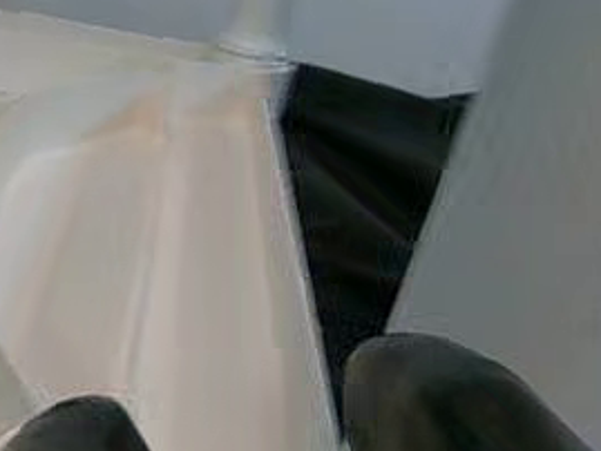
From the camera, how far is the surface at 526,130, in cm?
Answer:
10.5 centimeters
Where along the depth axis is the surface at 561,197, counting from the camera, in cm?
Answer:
10.2 centimeters
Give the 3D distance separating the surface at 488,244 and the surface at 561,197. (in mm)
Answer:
10 millimeters
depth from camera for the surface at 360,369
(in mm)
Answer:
105 millimeters
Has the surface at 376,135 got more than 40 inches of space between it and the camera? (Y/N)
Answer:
N
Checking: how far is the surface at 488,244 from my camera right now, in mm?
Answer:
107 millimeters
